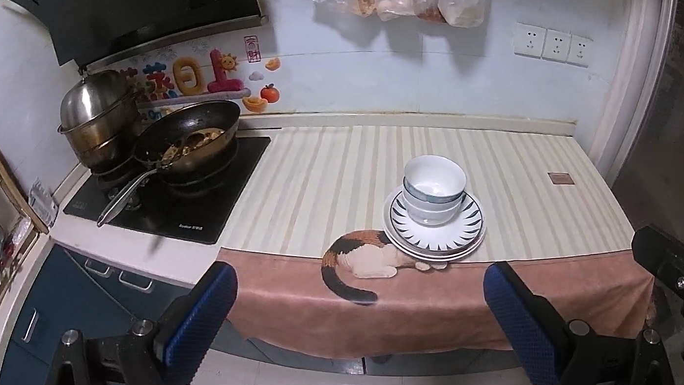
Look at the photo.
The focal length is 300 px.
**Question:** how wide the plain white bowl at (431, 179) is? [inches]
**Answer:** 4.6

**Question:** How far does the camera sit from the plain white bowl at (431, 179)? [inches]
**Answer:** 22.4

